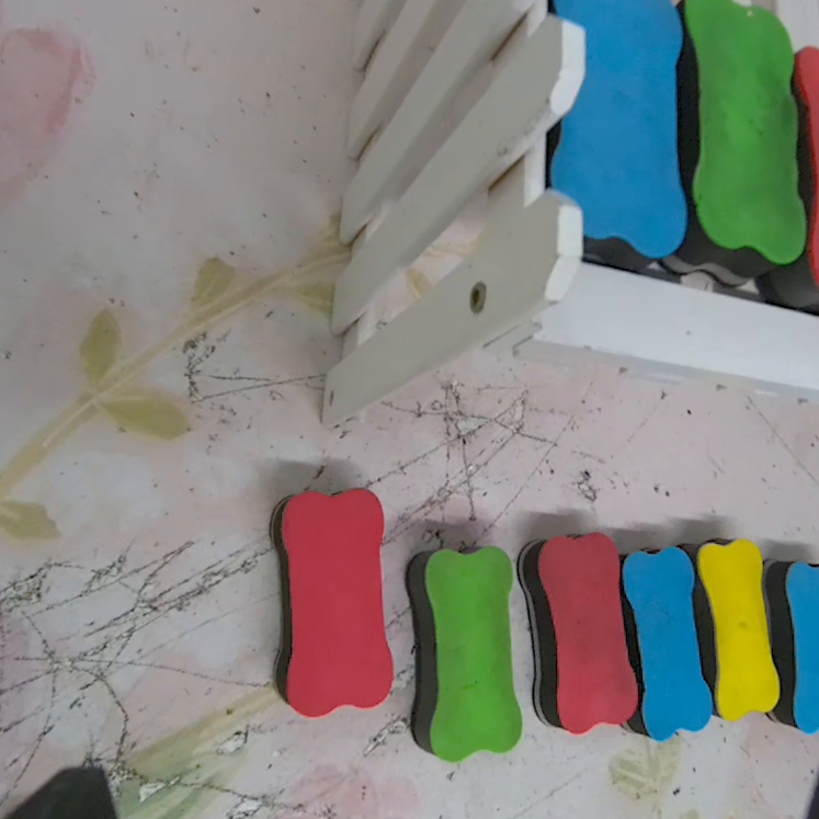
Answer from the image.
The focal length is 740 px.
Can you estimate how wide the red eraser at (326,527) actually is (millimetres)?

~34 millimetres

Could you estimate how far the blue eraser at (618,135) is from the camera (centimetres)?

~17.5 centimetres

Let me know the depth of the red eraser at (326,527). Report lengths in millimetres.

~261 millimetres

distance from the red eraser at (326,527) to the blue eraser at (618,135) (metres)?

~0.158 metres

